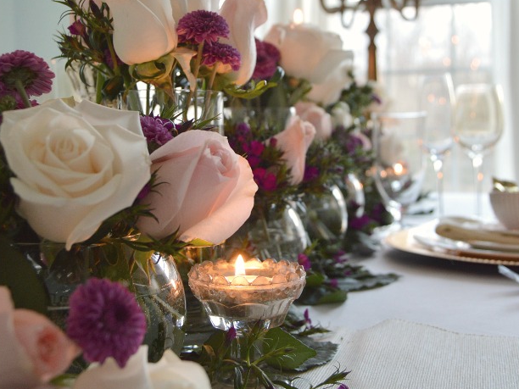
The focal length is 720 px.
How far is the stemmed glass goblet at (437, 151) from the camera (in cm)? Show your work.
Edges: (438, 74), (438, 215)
True size ≈ 27.4 cm
Size in pixels = 215 - 74 = 141 px
Distance = focal length × true size / size in pixels = 720 × 27.4 / 141 = 139.9 cm
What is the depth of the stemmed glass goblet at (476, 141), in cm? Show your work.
Edges: (478, 82), (478, 215)
True size ≈ 25.8 cm
Size in pixels = 215 - 82 = 133 px
Distance = focal length × true size / size in pixels = 720 × 25.8 / 133 = 139.7 cm
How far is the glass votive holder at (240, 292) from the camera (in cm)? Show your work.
Edges: (190, 287), (306, 275)
True size ≈ 8.6 cm
Size in pixels = √((306 - 190)² + (287 - 275)²) = 117 px
Distance = focal length × true size / size in pixels = 720 × 8.6 / 117 = 52.9 cm
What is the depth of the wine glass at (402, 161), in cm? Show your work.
Edges: (400, 112), (400, 224)
True size ≈ 22.1 cm
Size in pixels = 224 - 112 = 112 px
Distance = focal length × true size / size in pixels = 720 × 22.1 / 112 = 142.1 cm
